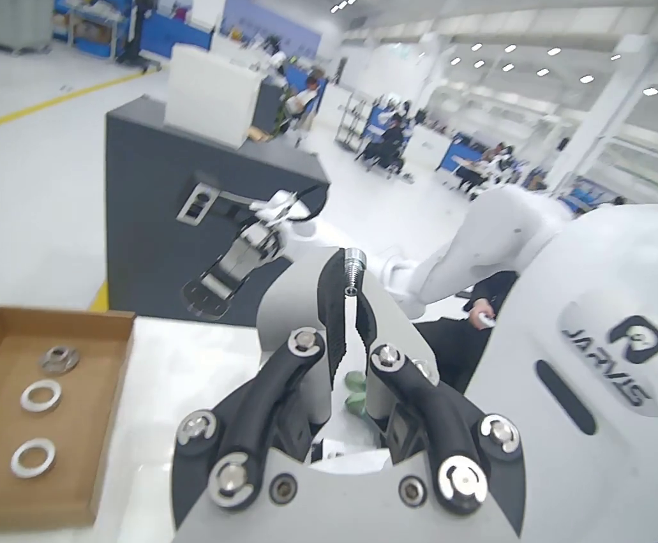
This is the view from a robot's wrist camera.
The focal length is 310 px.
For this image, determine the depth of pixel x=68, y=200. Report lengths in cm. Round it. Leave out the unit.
213
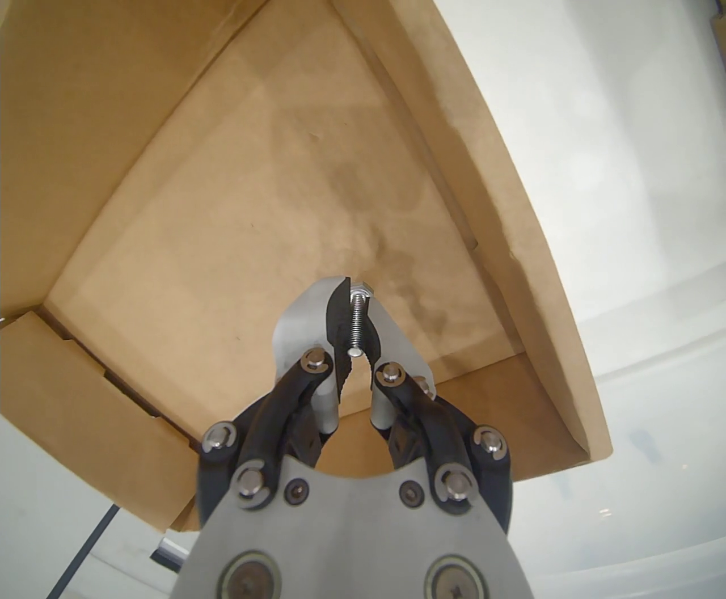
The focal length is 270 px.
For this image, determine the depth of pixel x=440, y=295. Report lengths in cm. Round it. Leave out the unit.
14
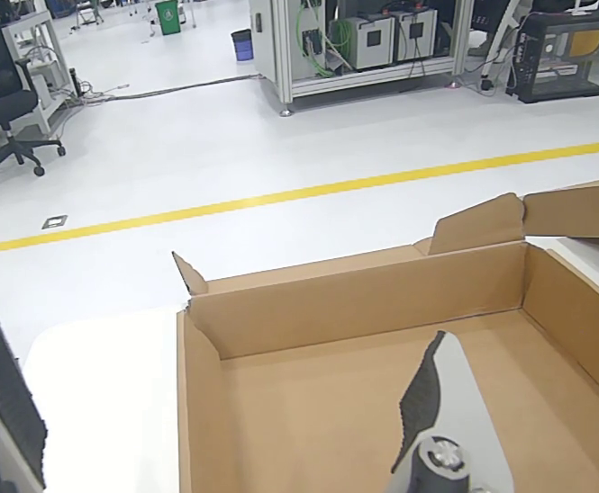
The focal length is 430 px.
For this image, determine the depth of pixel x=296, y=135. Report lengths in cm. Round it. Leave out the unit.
278
